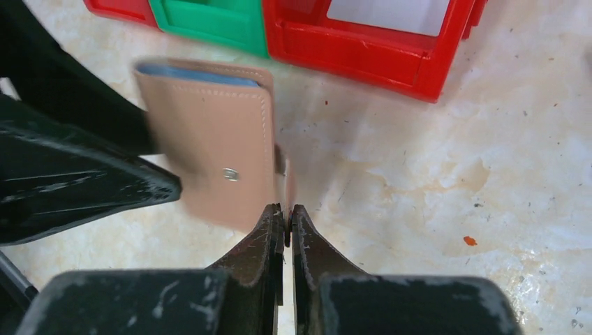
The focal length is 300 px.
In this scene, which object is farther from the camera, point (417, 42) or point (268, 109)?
point (417, 42)

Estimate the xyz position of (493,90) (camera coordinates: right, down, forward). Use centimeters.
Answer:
(12.2, -4.9, 18.5)

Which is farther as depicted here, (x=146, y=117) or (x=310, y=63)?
(x=310, y=63)

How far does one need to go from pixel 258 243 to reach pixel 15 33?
15.1cm

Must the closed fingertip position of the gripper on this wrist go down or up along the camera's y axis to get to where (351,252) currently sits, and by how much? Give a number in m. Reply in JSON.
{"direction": "down", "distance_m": 0.036}

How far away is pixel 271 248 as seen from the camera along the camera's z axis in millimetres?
90

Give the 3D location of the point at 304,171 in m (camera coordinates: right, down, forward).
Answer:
(0.006, 0.001, 0.229)

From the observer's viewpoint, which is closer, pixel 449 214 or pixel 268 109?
pixel 268 109

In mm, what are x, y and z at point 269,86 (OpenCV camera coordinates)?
(-12, -39, 141)

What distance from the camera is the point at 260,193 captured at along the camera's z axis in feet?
0.543

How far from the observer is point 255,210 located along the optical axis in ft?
0.573

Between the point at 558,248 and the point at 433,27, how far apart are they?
0.500 feet

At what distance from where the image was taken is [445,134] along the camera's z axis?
19.3cm

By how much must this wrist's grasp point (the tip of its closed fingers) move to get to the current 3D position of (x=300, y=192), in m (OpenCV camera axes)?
(0.007, -0.003, 0.079)

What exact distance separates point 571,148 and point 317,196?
152 millimetres

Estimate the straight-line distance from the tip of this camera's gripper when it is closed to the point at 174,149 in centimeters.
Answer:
7.1

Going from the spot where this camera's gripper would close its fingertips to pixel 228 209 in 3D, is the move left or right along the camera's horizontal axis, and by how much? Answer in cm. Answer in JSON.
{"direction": "left", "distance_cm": 3.6}

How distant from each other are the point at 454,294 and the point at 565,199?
0.187m

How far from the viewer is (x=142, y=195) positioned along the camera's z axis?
0.150m

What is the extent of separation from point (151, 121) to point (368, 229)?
0.149m

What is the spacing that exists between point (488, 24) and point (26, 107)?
0.252m

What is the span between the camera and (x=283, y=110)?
24.3 cm

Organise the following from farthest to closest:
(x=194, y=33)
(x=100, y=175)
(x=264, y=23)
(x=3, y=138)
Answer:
1. (x=194, y=33)
2. (x=264, y=23)
3. (x=100, y=175)
4. (x=3, y=138)

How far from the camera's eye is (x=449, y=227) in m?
0.185

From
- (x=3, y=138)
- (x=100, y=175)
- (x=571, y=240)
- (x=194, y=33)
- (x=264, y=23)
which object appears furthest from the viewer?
(x=194, y=33)

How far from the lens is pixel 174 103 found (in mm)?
145

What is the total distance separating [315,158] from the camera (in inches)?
8.92
